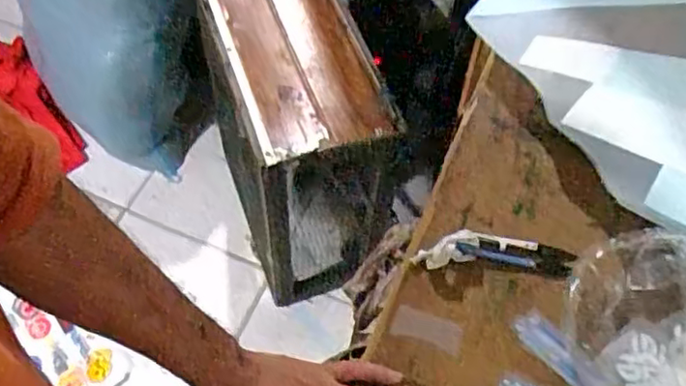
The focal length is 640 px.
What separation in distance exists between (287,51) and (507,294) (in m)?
0.632

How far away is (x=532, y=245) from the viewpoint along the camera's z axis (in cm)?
65.9

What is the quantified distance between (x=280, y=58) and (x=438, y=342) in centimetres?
65.9

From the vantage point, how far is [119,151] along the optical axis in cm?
157.5

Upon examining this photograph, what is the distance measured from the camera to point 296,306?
1.472 meters

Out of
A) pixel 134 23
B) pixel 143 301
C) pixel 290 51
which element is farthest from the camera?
pixel 134 23

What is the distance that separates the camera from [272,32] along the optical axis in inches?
44.90

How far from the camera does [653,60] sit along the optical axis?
72.6 cm

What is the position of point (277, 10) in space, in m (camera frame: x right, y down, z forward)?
(-0.120, -0.332, 1.163)

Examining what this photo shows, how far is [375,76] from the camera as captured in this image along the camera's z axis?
1.111 meters

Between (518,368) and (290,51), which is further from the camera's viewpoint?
(290,51)

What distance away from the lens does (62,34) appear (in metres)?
1.445

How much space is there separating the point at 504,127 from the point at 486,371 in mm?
273

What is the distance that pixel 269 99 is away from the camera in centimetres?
106.9

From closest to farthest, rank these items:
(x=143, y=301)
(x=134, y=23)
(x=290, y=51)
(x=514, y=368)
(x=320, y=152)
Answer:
(x=143, y=301)
(x=514, y=368)
(x=320, y=152)
(x=290, y=51)
(x=134, y=23)

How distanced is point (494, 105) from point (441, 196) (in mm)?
128

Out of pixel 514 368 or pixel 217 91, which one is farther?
pixel 217 91

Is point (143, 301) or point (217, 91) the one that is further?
point (217, 91)

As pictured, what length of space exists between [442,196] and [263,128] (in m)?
0.386

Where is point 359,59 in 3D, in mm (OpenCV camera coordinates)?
(28, -232, 1122)

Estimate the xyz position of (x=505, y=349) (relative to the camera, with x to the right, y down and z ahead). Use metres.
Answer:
(0.151, 0.146, 0.612)

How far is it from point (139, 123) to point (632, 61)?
45.40 inches

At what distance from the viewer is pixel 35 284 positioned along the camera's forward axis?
0.436m
